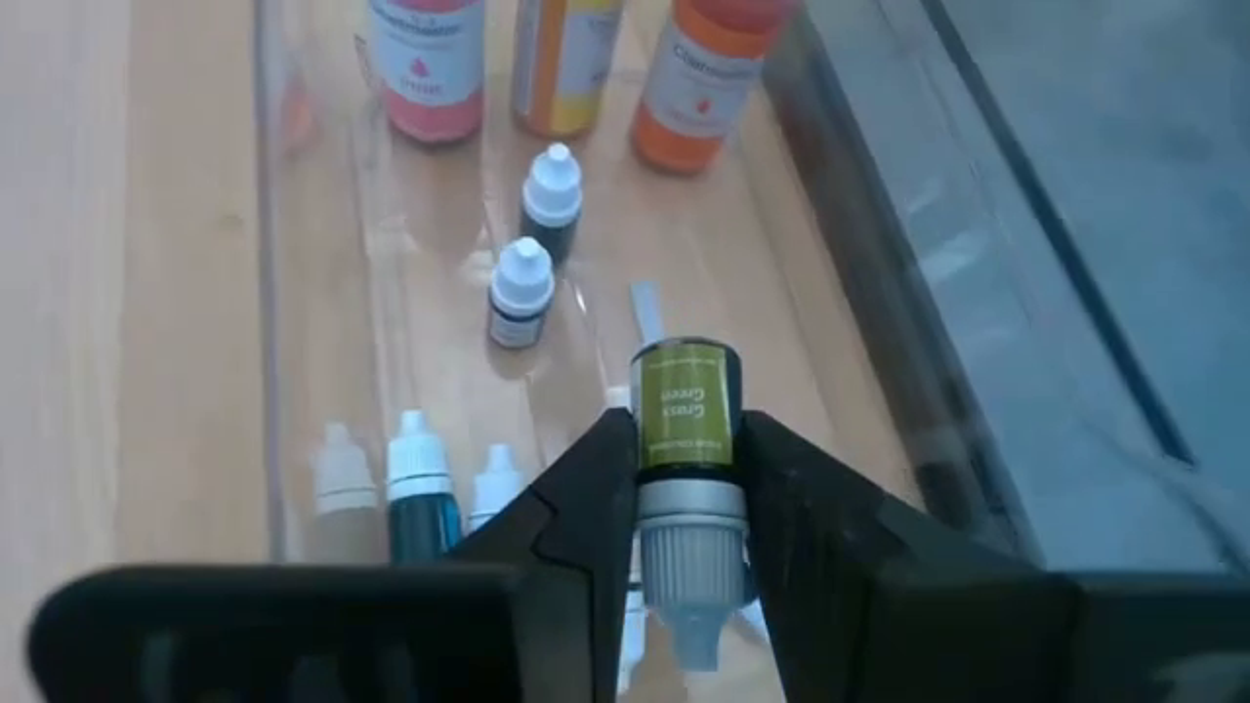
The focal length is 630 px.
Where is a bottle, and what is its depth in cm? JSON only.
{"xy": [717, 36], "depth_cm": 18.4}
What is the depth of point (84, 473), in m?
0.163
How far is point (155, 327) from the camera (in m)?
0.179
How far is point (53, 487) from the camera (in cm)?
16.0
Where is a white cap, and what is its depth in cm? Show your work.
Pixel: (418, 477)
Opposite edges: (387, 457), (444, 449)
Apparent size = sqrt((444 - 387)^2 + (457 - 449)^2) = 58 px
Real size ≈ 1.4 cm
Depth = focal length * real size / apparent size = 630 * 1.4 / 58 = 15.2 cm
